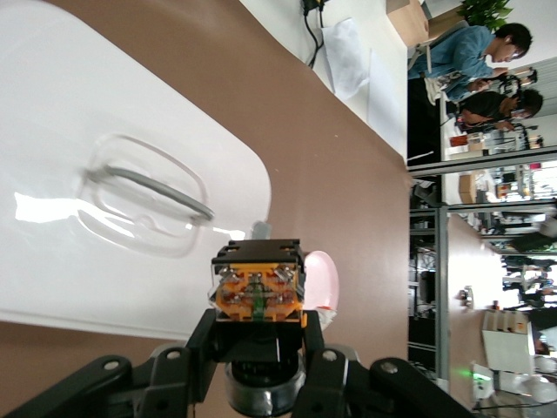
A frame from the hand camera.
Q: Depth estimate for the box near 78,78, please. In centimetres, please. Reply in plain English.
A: The distance between the lens and the box near 78,78 is 26.8 centimeters.
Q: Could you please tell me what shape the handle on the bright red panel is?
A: The panel is actually white rather than red, and its handle is a slim, slightly curved bar.
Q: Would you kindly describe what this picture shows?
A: A black gripper with an orange part reaches over a brown surface holding a glossy white lid-like panel with a grey handle, with a pink object nearby and people in a busy workspace appearing sideways in the background.
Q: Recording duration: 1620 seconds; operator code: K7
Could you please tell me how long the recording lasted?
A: 1620 seconds
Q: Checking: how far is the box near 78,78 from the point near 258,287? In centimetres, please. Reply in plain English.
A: The 3D distance between the box near 78,78 and the point near 258,287 comes to 24.8 centimeters.
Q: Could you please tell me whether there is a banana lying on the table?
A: No, there is no banana on the table.
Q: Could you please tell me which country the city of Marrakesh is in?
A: Marrakesh is in Morocco.
